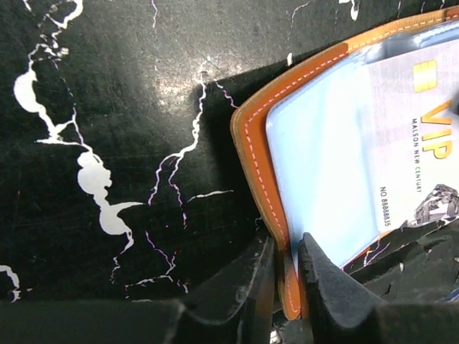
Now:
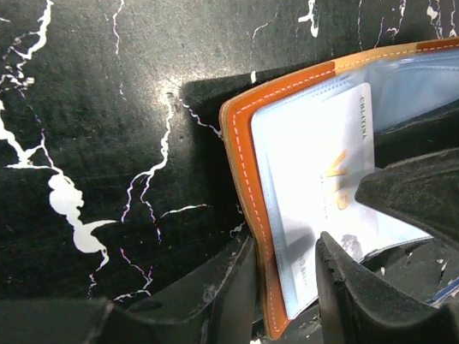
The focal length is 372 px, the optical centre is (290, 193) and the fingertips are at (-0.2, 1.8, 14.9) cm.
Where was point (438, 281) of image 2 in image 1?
[455, 279]
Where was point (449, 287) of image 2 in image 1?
out of view
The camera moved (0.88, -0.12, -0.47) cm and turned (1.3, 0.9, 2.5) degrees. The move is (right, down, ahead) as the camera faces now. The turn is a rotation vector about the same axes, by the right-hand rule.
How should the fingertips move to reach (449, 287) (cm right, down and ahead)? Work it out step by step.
Match in image 1: out of view, so can't triangulate
Depth ≈ 29.9 cm
Right of the camera ≈ 12.9 cm
Down from the camera ≈ 7.7 cm
Offset = (right, down, depth) − fingertips = (12.9, 7.7, 29.9) − (-0.2, 1.8, 14.9) = (13.1, 5.9, 15.0) cm
Between the fingers? no
